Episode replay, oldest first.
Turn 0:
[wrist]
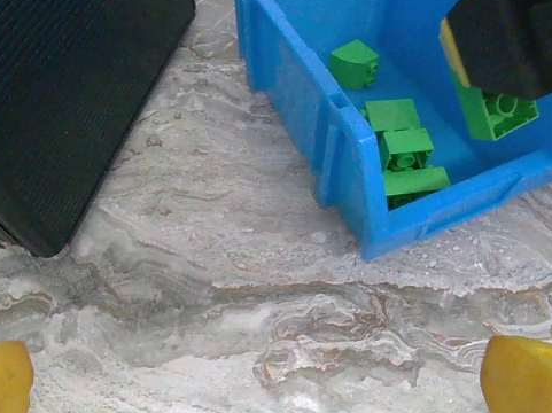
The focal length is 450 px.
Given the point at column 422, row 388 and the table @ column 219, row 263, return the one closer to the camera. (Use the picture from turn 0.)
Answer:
Of the point at column 422, row 388 and the table @ column 219, row 263, the one in front from the camera's view is the point at column 422, row 388.
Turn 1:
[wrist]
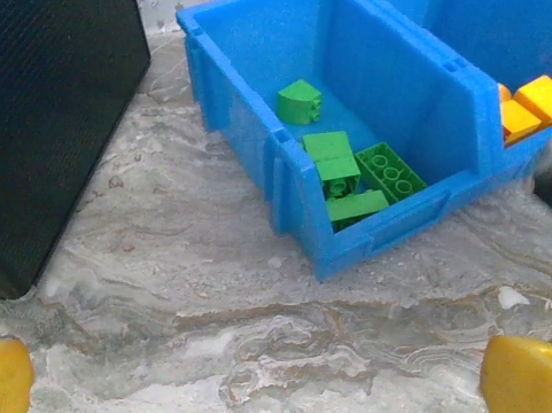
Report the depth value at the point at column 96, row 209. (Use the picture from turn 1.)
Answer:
The camera sees the point at column 96, row 209 at a depth of 391mm.
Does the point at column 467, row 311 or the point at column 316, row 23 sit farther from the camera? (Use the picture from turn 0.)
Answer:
Comparing the point at column 467, row 311 with the point at column 316, row 23, the object at greater depth is the point at column 316, row 23.
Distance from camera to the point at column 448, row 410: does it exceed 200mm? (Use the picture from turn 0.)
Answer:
yes
